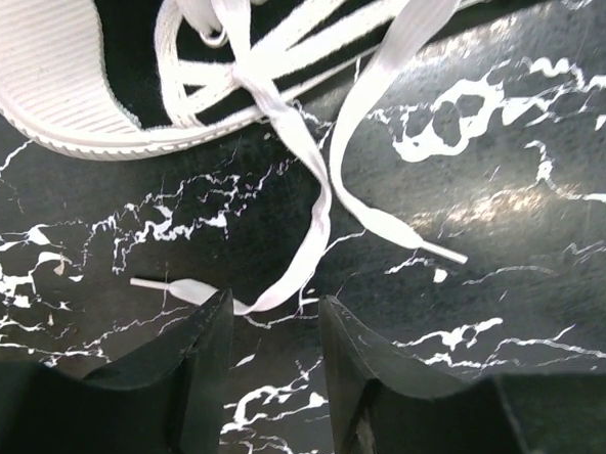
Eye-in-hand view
the sneaker at (x=100, y=79) lateral offset ... 5.3 centimetres to the left
the sneaker at (x=100, y=79) observed depth ... 11.8 centimetres
